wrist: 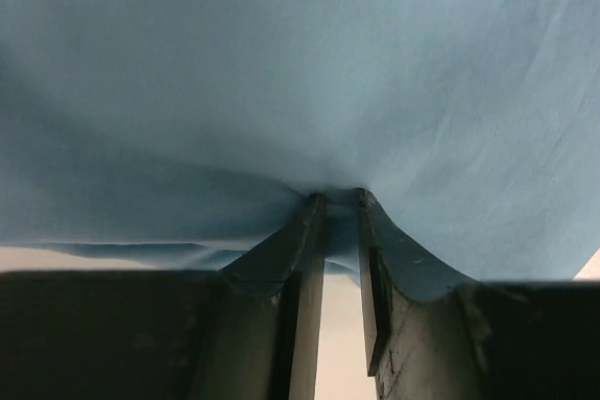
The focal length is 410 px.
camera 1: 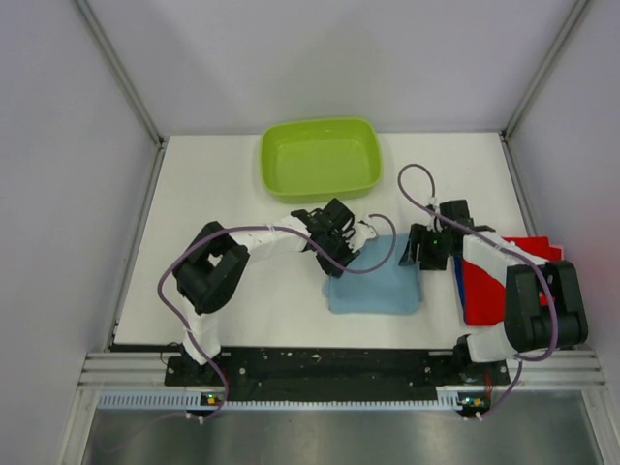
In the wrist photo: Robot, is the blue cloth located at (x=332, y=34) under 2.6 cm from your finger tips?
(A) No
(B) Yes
A

